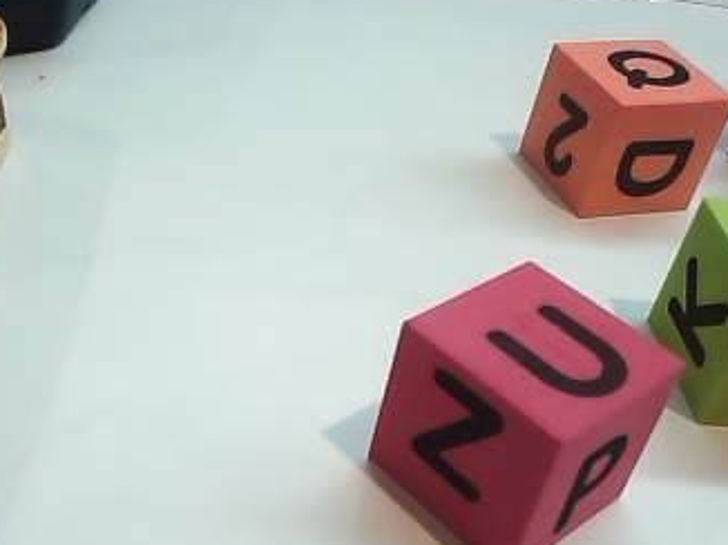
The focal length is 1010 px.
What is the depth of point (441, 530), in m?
0.264
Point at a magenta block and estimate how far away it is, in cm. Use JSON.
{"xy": [530, 412], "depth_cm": 23.0}
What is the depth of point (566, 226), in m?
0.388
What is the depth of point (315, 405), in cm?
29.4
